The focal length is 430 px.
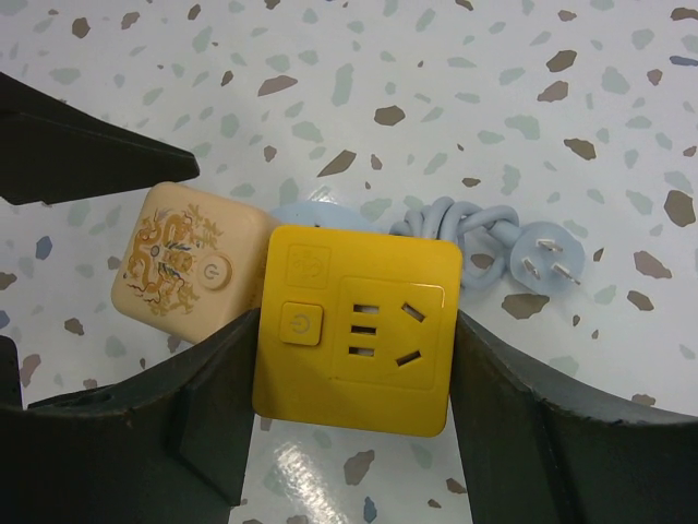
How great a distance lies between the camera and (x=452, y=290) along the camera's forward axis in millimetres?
127

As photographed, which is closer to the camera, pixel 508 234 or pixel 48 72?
pixel 508 234

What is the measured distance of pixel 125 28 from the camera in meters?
0.313

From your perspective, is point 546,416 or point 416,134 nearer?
point 546,416

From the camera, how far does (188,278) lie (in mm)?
161

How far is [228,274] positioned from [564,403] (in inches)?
4.75

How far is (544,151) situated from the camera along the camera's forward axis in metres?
0.252

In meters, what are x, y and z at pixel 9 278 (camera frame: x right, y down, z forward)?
(-0.225, 0.007, 0.274)

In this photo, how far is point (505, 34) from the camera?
0.274 m

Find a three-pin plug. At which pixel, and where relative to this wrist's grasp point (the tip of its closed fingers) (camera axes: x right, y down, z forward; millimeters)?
(540, 257), offset (95, -24, 69)

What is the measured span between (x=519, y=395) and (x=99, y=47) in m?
0.370

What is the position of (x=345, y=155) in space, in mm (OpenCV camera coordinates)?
(-8, -70, 267)

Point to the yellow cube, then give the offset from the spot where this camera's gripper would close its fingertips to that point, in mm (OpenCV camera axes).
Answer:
(361, 328), offset (3, 0, -20)

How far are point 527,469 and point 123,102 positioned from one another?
33.1 cm

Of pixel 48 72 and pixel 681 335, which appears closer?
pixel 681 335

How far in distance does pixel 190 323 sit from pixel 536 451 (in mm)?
126

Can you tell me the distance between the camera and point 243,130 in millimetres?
280

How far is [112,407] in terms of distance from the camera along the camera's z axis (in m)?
0.068

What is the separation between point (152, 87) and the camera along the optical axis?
297 millimetres
